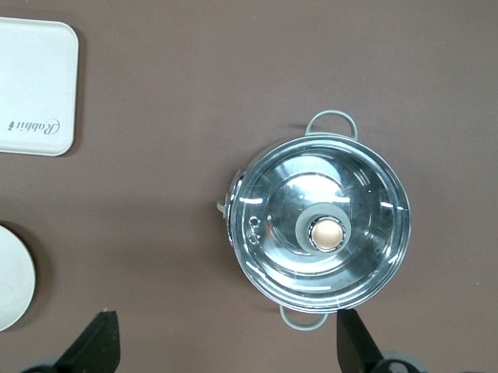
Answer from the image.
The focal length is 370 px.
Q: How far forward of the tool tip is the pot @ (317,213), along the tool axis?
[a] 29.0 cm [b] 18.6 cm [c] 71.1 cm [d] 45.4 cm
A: a
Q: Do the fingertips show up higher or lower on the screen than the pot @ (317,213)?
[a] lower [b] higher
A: a
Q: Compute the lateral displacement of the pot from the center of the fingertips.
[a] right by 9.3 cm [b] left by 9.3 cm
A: a
